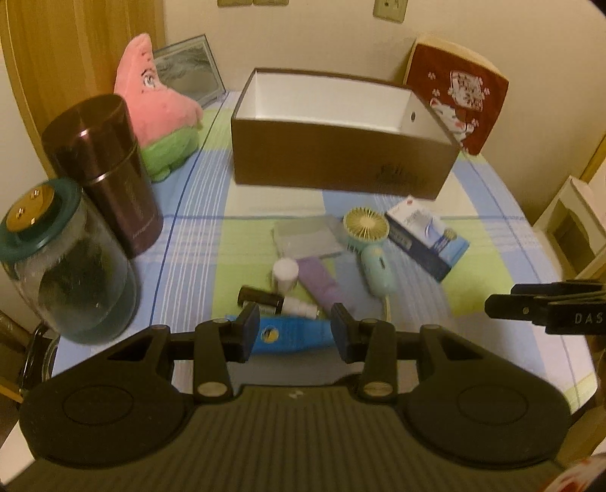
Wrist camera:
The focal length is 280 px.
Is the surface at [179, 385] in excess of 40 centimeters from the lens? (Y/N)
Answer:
N
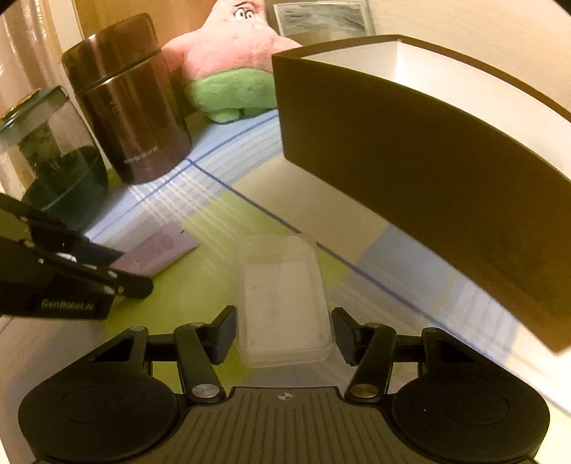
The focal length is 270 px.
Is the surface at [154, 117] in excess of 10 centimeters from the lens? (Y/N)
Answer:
Y
